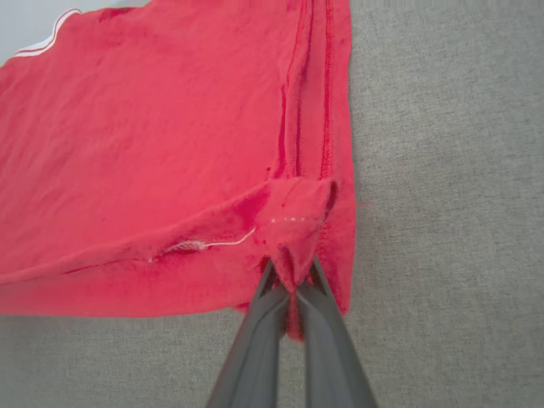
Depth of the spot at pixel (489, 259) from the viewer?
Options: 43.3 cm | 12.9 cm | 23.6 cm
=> 12.9 cm
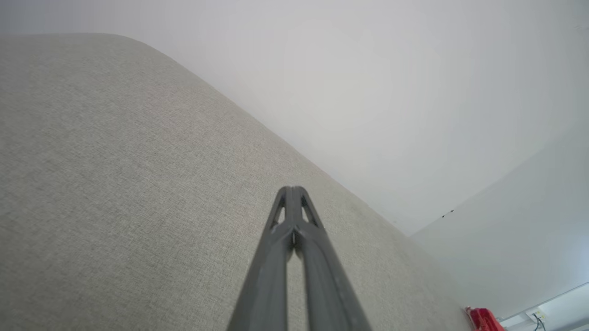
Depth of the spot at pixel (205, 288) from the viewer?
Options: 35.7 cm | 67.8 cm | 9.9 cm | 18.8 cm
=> 18.8 cm
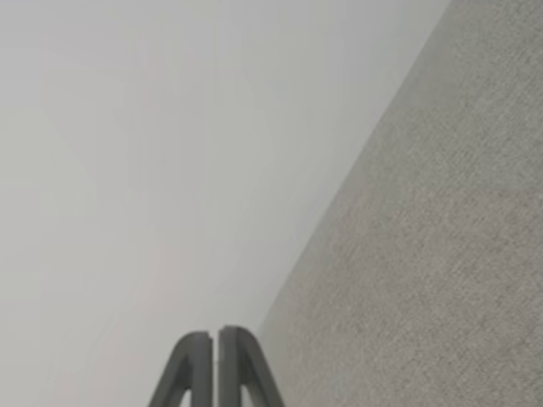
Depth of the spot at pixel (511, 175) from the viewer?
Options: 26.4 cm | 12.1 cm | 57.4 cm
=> 26.4 cm
